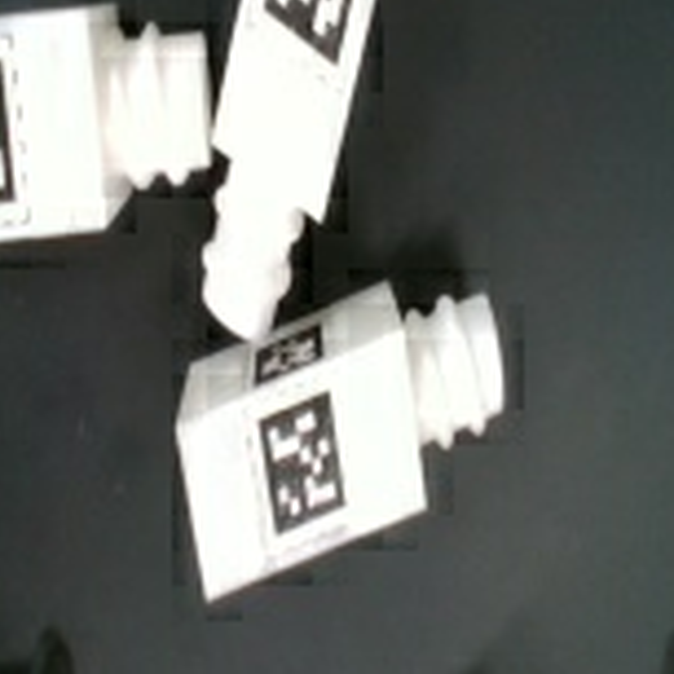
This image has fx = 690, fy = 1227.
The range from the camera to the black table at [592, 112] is 207 millimetres.
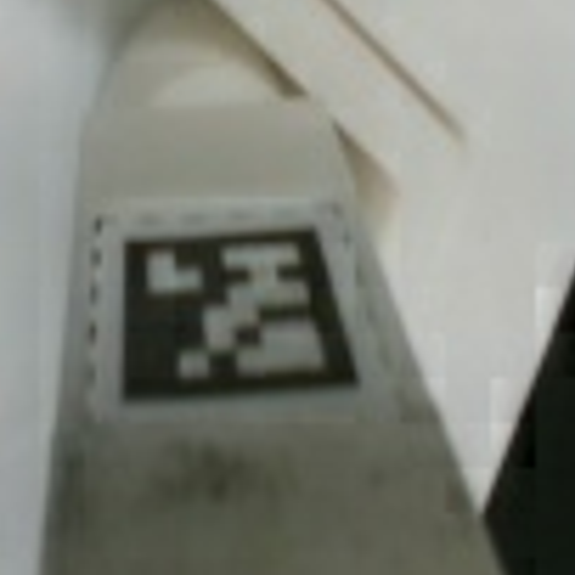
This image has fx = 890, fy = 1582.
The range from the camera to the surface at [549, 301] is 131 millimetres.
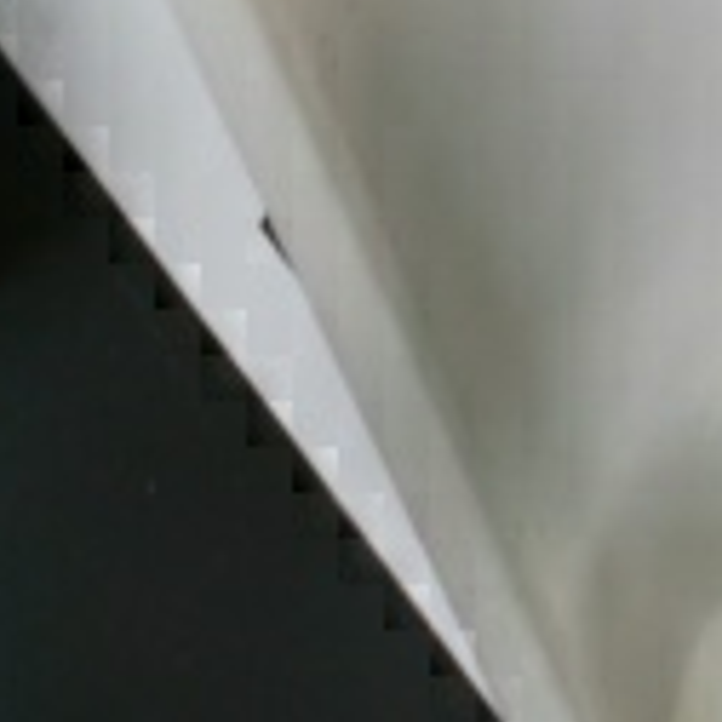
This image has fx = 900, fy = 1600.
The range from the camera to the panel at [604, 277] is 121 millimetres.
